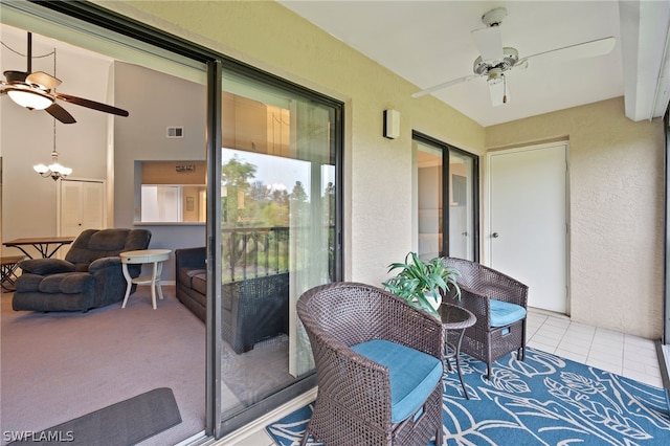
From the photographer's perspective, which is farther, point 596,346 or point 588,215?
point 588,215

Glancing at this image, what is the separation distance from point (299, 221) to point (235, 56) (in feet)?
3.72

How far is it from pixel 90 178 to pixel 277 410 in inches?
323

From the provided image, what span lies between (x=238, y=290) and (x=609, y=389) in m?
2.78

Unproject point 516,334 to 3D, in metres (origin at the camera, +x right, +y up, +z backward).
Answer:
(1.58, -0.97, -2.40)

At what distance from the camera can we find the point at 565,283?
11.8 feet

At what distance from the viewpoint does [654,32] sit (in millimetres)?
1530

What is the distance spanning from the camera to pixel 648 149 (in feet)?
9.57

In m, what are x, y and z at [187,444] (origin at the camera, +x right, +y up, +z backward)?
(-0.82, -1.23, -1.54)

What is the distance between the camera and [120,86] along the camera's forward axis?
18.2 ft

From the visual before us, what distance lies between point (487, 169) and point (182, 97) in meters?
5.82

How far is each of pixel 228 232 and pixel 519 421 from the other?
215cm

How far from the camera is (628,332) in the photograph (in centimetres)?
304

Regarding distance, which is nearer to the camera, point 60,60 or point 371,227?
point 371,227

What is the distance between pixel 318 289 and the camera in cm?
168

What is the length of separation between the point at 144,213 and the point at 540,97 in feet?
24.4

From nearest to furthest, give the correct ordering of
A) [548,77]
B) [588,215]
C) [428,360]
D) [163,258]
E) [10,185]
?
[428,360] < [548,77] < [588,215] < [163,258] < [10,185]

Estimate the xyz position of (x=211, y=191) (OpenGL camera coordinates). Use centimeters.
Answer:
(-70, 18, -158)

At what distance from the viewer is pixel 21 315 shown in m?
3.64

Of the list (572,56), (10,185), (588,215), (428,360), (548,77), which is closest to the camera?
(428,360)

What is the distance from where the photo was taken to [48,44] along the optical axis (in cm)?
582

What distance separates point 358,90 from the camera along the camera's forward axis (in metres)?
2.27
